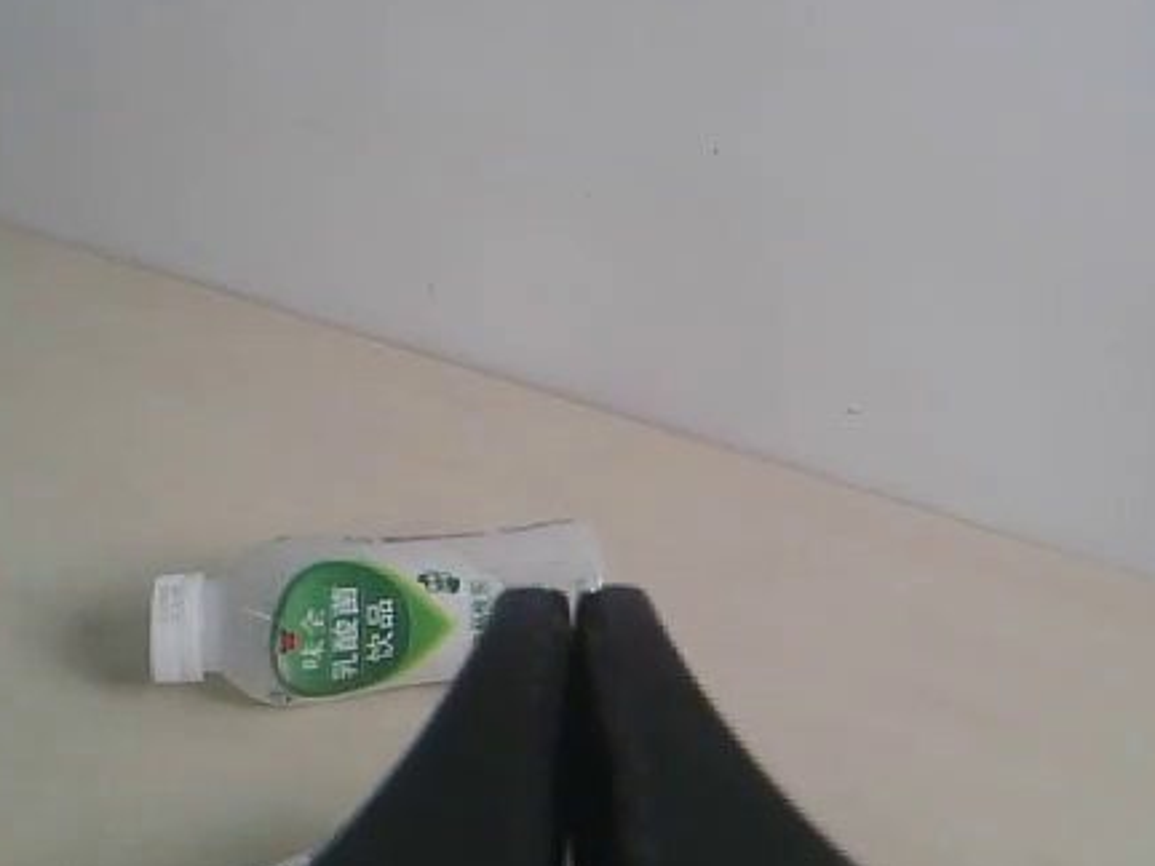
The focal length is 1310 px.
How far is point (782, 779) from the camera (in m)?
0.521
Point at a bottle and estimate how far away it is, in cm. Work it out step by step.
Position in the image: (316, 621)
Edge pixels: (371, 538), (380, 685)
Span in pixels = √((380 − 371)² + (685 − 538)²) = 147 px
Physical span ≈ 5.5 cm
Distance from the camera = focal length × physical span ÷ span in pixels = 1310 × 5.5 ÷ 147 = 49.0 cm
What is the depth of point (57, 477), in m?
0.637
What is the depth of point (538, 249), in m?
0.719
